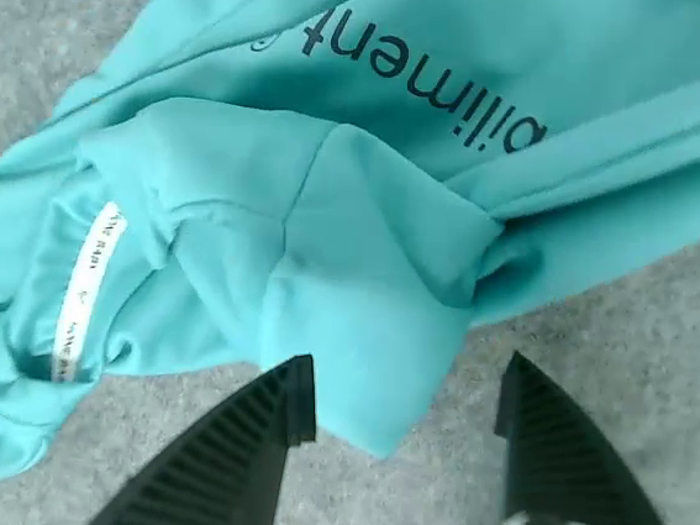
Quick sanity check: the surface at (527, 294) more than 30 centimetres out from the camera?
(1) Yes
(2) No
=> 2
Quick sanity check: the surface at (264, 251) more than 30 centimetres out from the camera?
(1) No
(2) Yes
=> 1
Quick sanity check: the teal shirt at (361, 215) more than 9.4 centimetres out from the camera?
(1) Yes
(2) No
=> 1
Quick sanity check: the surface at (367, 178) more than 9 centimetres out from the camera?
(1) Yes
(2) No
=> 1
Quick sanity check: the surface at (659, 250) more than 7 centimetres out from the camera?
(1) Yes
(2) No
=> 1
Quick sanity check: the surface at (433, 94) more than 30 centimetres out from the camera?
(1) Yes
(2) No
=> 2
